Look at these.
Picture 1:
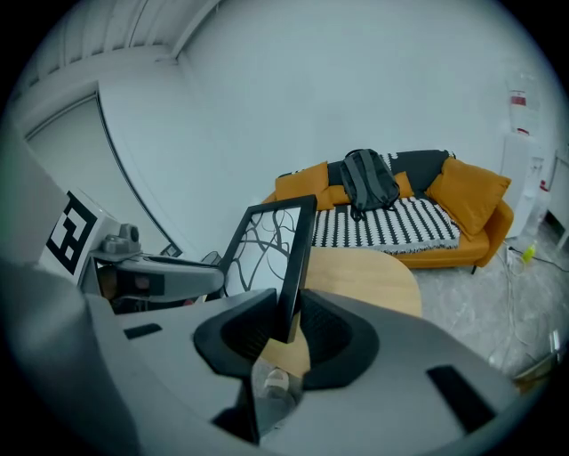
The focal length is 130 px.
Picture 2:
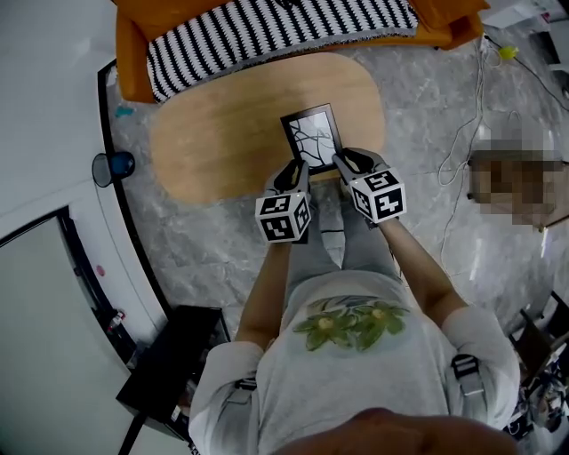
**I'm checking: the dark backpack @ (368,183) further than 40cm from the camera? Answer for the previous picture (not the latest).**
yep

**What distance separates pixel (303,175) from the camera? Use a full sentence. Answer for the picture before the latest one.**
The depth at pixel (303,175) is 106cm.

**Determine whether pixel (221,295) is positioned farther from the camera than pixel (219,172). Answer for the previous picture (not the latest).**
nope

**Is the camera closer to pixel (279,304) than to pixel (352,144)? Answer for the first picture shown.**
yep

